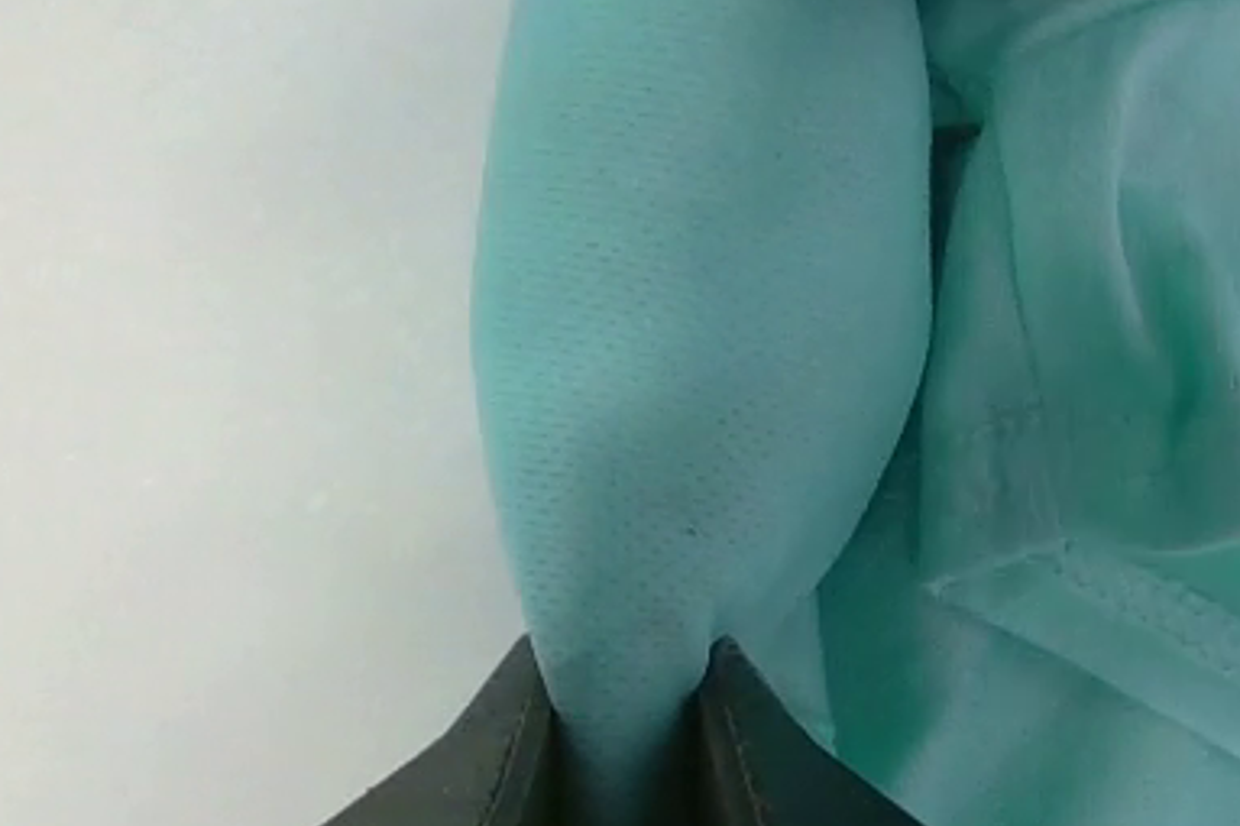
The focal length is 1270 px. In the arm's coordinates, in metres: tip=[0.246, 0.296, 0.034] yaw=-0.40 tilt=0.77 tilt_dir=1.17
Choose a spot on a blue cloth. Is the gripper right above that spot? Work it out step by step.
Blue cloth: at (1189, 529)
Where the gripper would land: (629, 663)
Error right in the image ≈ 0.064 m
Error up in the image ≈ 0.016 m
Image right, in the arm's axes = (cos(yaw), sin(yaw)) = (cos(-0.40), sin(-0.40)) = (0.921, -0.389)
Image up, in the arm's axes = (-sin(yaw), cos(yaw)) = (0.389, 0.921)
Move = error right × image right + error up × image up = 0.064 × (0.921, -0.389) + 0.016 × (0.389, 0.921) = (0.065, -0.010) m
Target = tip + move = (0.246, 0.296) + (0.065, -0.010) = (0.311, 0.286) m
Distance to move = √(0.065² + (-0.010)²) = 0.066 m
Lined up (within 0.02 m)? 0.066 ≥ 0.02, so no
